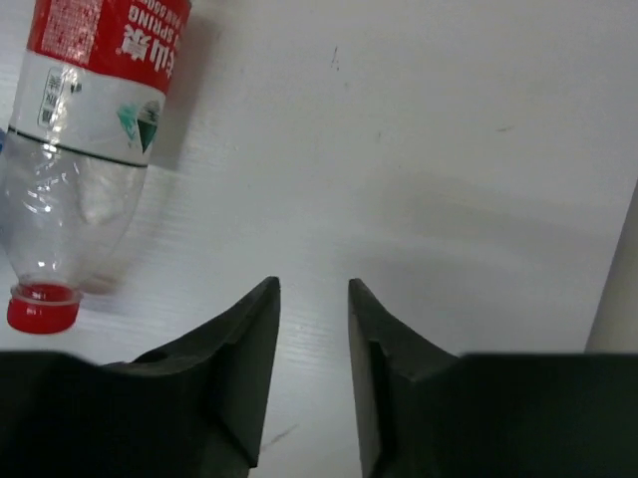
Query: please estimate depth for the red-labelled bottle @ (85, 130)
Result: 7.0 in
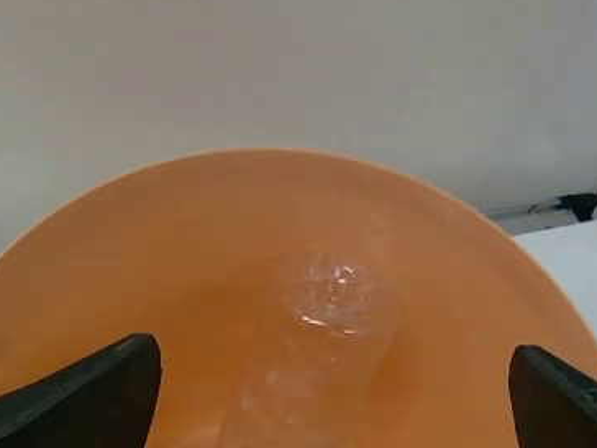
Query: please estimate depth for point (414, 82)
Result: 18.6 in
